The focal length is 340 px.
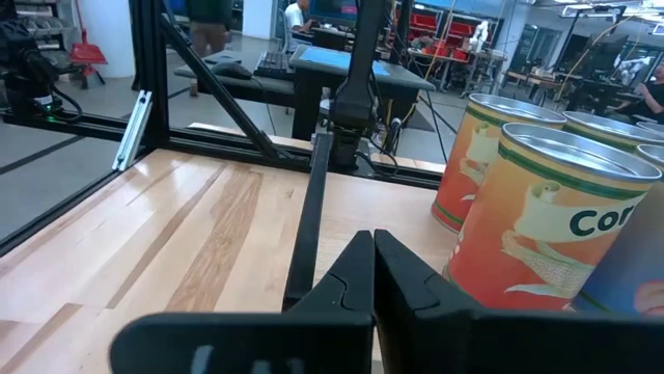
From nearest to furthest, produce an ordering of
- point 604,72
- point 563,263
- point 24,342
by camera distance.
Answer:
point 563,263 < point 24,342 < point 604,72

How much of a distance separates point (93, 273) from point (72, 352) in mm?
96

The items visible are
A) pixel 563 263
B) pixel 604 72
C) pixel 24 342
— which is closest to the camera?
pixel 563 263

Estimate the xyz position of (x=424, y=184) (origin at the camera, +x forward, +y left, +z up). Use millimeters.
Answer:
(682, -184, 6)

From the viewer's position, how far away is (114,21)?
3487 mm

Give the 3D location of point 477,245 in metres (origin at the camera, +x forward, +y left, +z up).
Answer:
(0.184, -0.079, -0.032)

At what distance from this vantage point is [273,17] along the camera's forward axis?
449.5cm

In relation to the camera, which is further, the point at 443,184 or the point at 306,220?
the point at 443,184

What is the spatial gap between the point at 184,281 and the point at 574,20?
5060 millimetres

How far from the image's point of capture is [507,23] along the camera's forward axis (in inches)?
174.18

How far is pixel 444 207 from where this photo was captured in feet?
0.921

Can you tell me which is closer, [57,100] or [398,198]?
[398,198]

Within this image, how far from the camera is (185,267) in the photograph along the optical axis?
0.381 metres

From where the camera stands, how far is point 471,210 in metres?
0.195

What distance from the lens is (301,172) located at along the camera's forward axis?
66.1 cm

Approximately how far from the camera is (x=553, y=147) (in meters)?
0.176

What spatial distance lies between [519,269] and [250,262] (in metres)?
0.314

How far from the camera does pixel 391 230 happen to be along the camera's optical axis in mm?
251

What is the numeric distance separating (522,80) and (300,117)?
4269mm

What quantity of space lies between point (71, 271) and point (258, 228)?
213 millimetres

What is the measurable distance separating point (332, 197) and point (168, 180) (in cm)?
37.8

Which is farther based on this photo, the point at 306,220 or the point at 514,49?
the point at 514,49

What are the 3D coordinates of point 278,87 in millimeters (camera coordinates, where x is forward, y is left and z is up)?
(964, 161, 287)
